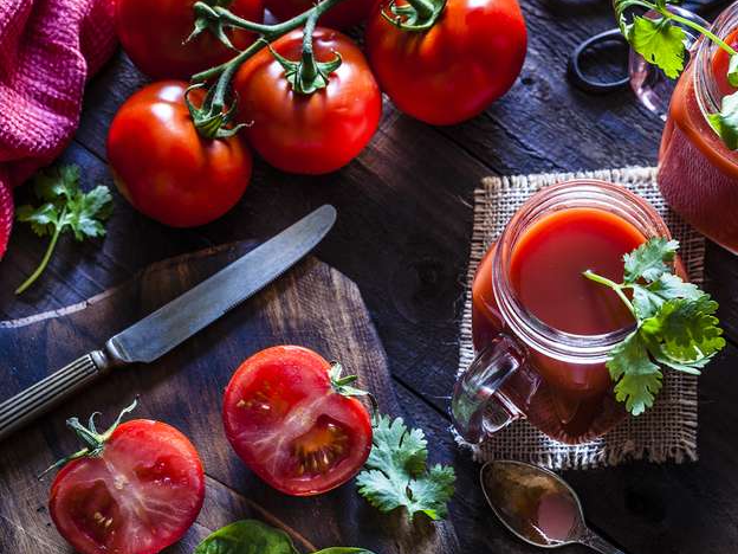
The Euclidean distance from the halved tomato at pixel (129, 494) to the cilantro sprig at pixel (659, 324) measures 25.4 cm.
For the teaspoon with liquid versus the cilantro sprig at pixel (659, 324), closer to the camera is the cilantro sprig.
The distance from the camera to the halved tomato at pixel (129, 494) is 73.2 cm.
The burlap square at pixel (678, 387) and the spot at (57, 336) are 29.7 cm apart.
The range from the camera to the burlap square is 77.0 cm.
